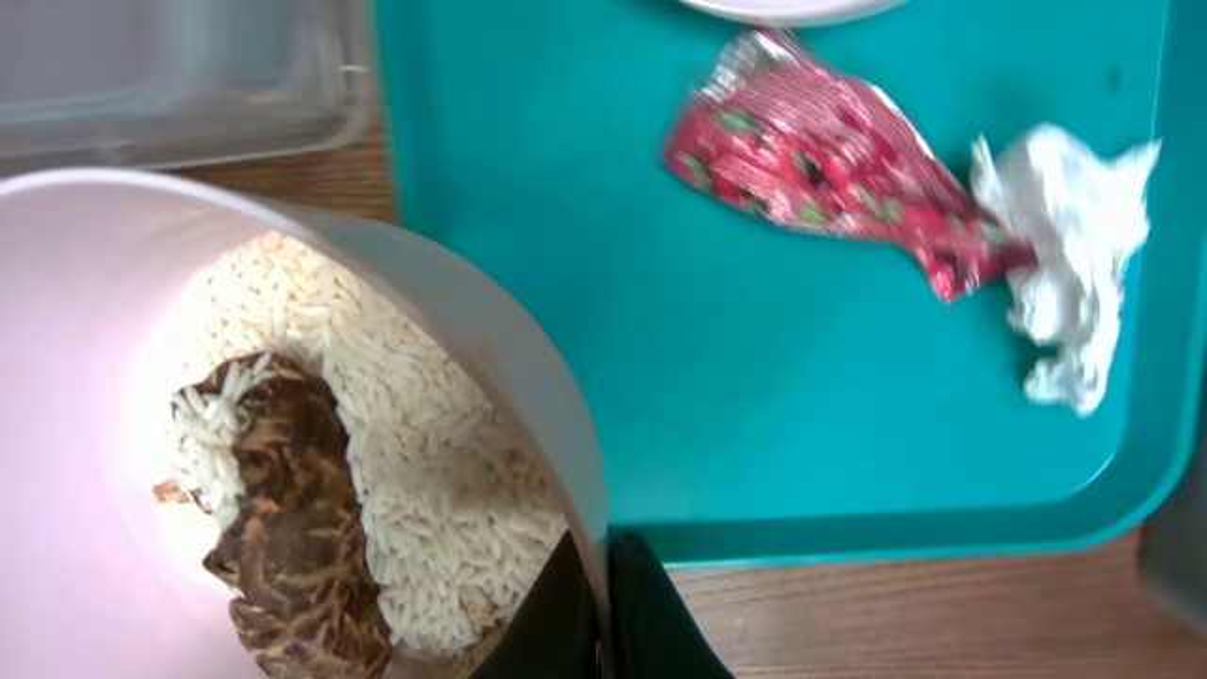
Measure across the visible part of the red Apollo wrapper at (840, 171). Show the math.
Real span ≈ 13.2 cm
Edges: (704, 86), (1003, 273)
Apparent span = √((1003 - 704)² + (273 - 86)²) = 353 px
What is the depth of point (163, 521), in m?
0.13
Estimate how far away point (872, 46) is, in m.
0.23
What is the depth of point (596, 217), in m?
0.25
